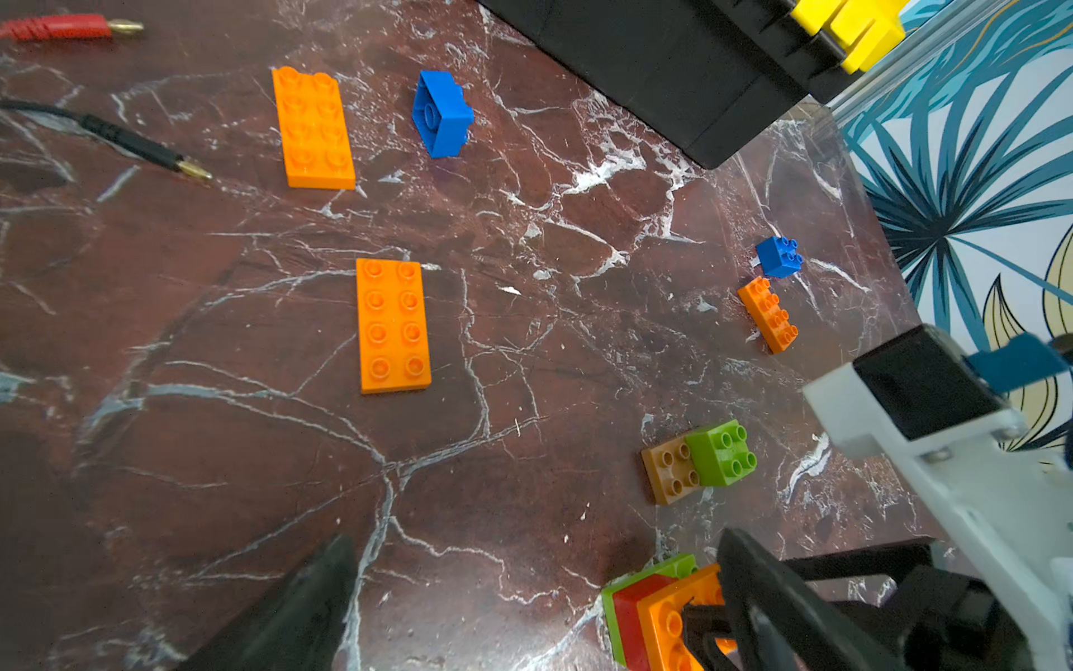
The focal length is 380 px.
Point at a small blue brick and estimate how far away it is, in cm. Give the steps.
Position in the image: (778, 256)
Edge pixels: (772, 236), (787, 276)
Size in pixels = sqrt((787 - 772)**2 + (276 - 236)**2) = 43 px
Actual size ~ 4.1 cm
Distance from the camera = focal length * actual size / size in pixels = 380 * 4.1 / 43 = 36.2 cm
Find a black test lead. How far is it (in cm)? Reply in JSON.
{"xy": [134, 142], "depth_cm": 16.6}
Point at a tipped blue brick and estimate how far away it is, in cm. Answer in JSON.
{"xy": [442, 112], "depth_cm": 21.7}
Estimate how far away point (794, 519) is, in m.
0.288
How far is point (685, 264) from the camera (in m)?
0.328
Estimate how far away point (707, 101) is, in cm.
33.2
